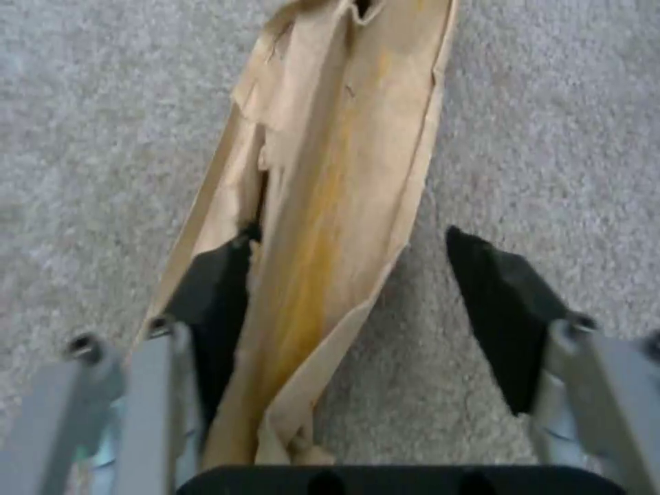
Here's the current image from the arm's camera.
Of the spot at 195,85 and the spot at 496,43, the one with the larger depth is the spot at 496,43.
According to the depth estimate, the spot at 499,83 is 0.172 m from the camera.
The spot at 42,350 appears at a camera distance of 0.125 m.
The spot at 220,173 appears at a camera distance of 0.146 m.
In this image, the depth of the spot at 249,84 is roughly 0.149 m.
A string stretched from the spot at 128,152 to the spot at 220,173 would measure 0.040 m.
